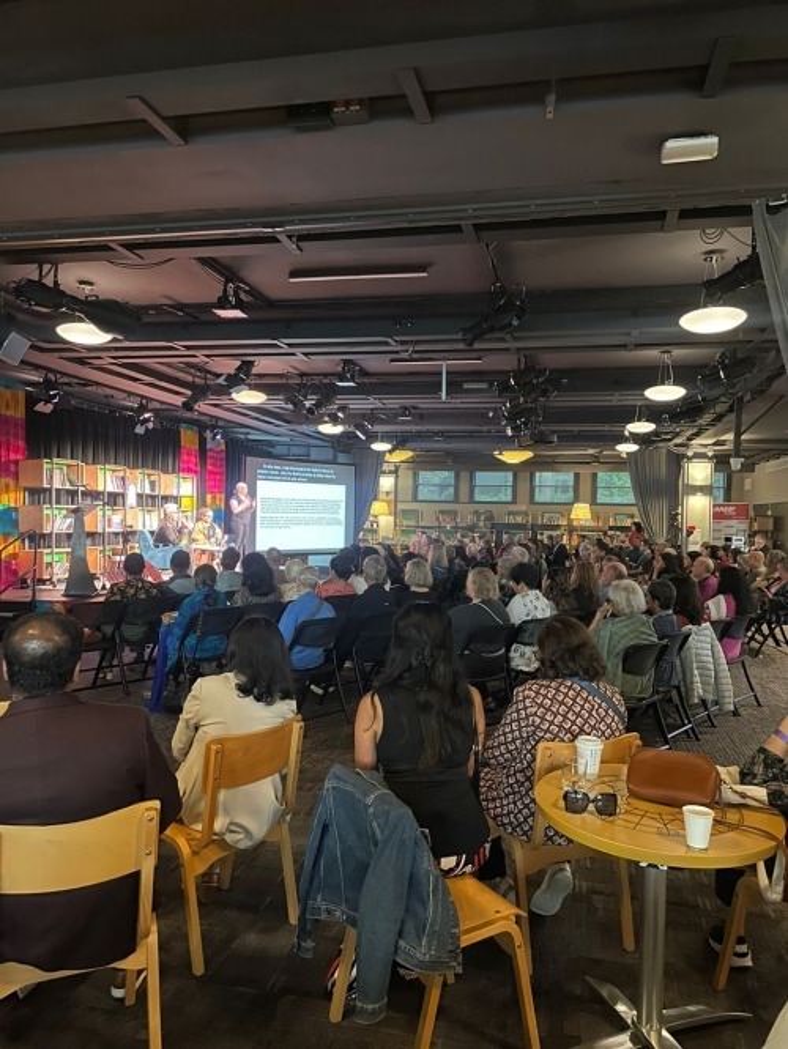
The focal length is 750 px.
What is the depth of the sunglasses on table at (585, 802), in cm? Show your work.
Endpoints: (562, 801), (618, 805)
Real size ≈ 16.8 cm
Size in the image = √((618 - 562)² + (805 - 801)²) = 56 px
Depth = focal length · real size / size in the image = 750 · 16.8 / 56 = 225.0 cm
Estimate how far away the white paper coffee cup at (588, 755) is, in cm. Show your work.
Endpoints: (590, 736), (583, 777)
Real size ≈ 14.3 cm
Size in the image = √((590 - 583)² + (777 - 736)²) = 42 px
Depth = focal length · real size / size in the image = 750 · 14.3 / 42 = 255.4 cm
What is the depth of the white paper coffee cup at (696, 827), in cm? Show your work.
Endpoints: (698, 805), (698, 850)
Real size ≈ 12.2 cm
Size in the image = 850 - 805 = 45 px
Depth = focal length · real size / size in the image = 750 · 12.2 / 45 = 203.3 cm
